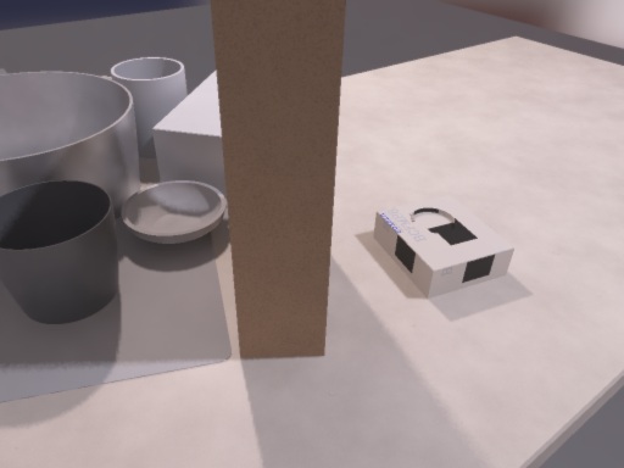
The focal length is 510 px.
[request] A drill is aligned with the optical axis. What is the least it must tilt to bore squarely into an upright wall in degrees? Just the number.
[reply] 36
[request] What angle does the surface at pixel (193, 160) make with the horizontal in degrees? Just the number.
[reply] 90
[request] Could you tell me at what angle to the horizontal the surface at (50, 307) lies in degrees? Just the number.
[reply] 81
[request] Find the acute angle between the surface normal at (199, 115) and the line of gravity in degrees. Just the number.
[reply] 0
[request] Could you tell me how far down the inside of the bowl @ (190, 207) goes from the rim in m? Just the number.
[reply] 0.02
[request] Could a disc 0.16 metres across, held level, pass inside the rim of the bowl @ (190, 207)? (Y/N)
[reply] N
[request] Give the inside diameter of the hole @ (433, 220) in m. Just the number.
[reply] 0.04
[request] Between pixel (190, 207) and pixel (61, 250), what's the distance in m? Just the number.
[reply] 0.17
